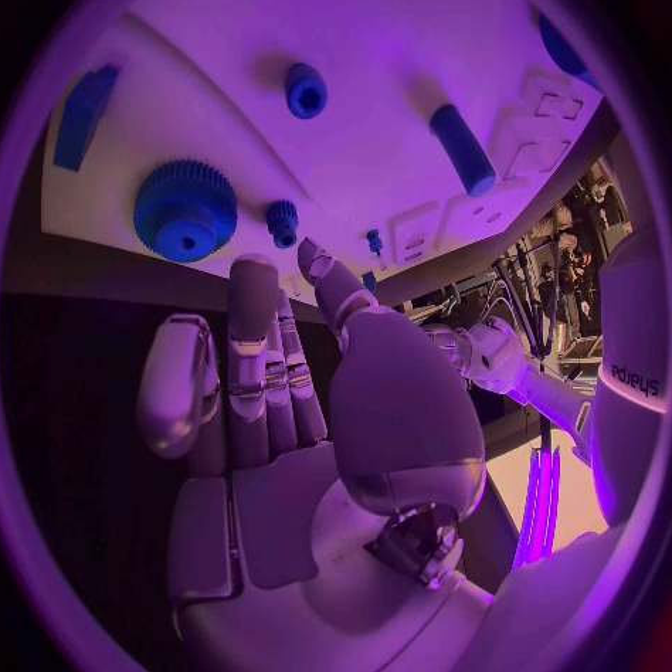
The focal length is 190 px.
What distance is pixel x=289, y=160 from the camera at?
about 3.0 inches
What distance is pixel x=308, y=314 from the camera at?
about 16.5 inches
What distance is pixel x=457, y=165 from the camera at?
about 2.6 inches
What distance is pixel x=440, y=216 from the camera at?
about 6.9 inches
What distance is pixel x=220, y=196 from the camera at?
about 3.0 inches
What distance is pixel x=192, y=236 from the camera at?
about 3.1 inches
